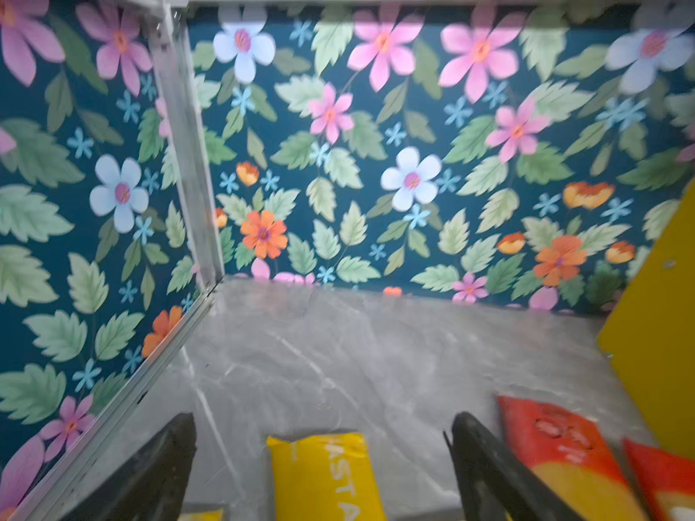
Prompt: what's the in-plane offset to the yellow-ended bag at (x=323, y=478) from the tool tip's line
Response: That's 0 mm right and 170 mm down.

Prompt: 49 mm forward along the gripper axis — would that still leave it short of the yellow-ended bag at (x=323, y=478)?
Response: Yep

